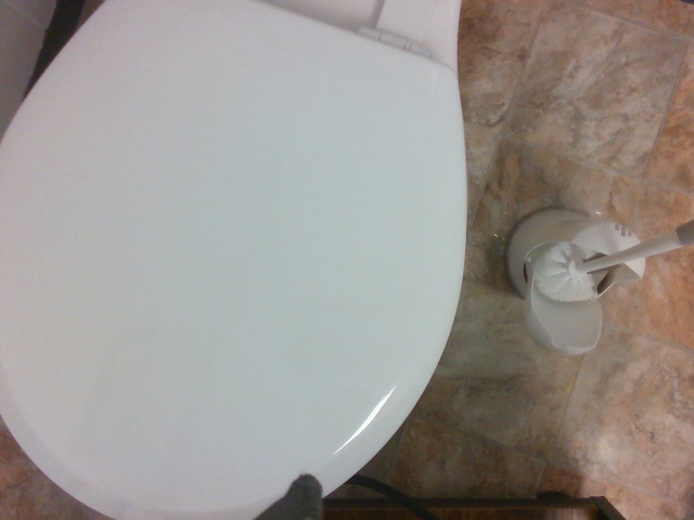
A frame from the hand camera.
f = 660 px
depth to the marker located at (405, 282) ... no marker visible
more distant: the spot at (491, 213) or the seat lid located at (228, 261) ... the spot at (491, 213)
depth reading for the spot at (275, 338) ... 18.4 inches
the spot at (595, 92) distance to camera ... 44.2 inches
